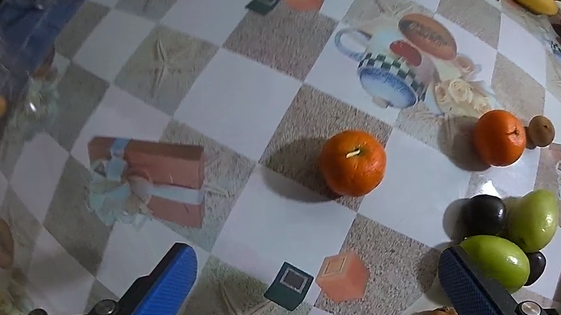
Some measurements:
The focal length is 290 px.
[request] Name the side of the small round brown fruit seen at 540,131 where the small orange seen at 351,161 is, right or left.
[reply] left
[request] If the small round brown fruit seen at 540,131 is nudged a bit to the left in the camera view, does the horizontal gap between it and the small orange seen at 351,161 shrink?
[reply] yes
